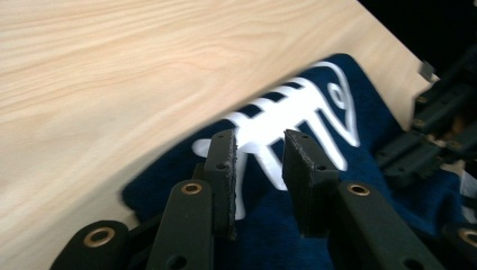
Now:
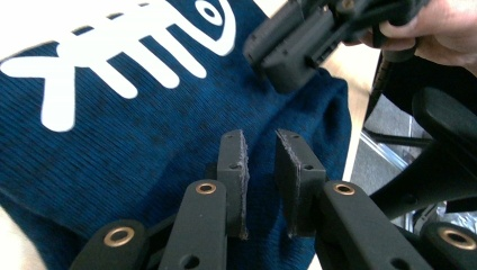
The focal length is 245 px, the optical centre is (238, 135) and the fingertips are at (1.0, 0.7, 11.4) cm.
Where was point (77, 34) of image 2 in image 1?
[249, 116]
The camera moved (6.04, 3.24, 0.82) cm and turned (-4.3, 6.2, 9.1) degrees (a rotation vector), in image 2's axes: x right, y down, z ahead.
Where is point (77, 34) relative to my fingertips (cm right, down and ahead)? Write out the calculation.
Same point in image 1: (249, 116)
Lens distortion: small
Without the rotation = (249, 116) rotated by (4.3, -6.2, -9.1) degrees = (218, 98)
Shift in x = 218 - 77 = 141 px
Pixels from centre = 218 - 238 = -20 px
Depth = (focal length * move right - pixels from centre * move ahead) / shift = (245 * 6.04 - (-20) * 0.82) / 141 = (1479.8 - (-16.4)) / 141 = 1496.2 / 141 = 10.6 cm
Right of the camera = (x - centre x) * depth / focal length = (77 - 238) * 10.6 / 245 = -7.0 cm
Down from the camera = (y - centre y) * depth / focal length = (34 - 135) * 10.6 / 245 = -4.4 cm
From the fingertips = (right, down, depth) - fingertips = (-7.0, -4.4, 10.6) - (1.0, 0.7, 11.4) = (-8.0, -5.1, -0.8) cm
If I closed now, would that point be between the fingertips? no
